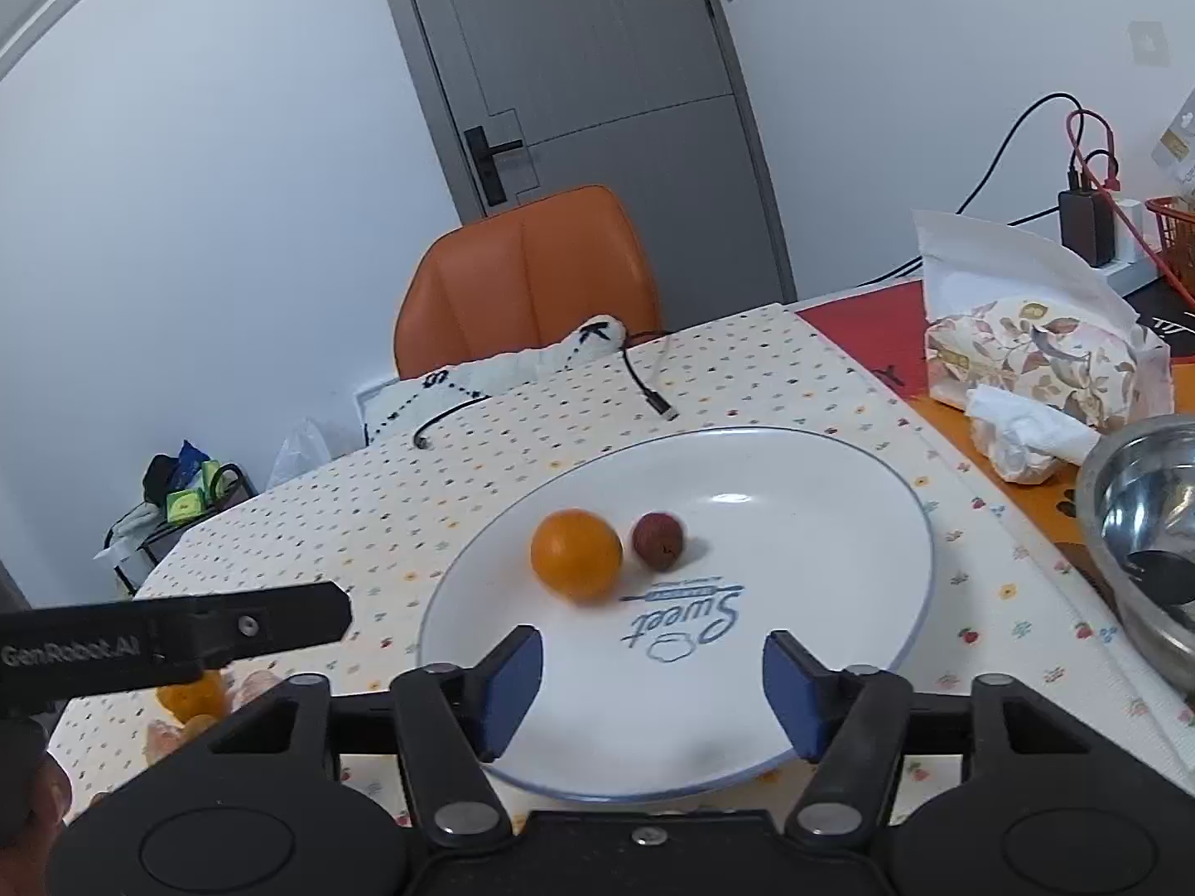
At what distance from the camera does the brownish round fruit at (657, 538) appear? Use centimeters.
About 28.4cm.
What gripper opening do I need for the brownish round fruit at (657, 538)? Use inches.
About 1.0in, judging by the image.
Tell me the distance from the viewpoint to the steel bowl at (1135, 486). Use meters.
Estimated at 0.193m.
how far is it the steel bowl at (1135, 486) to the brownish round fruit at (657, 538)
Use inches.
Roughly 8.4in.
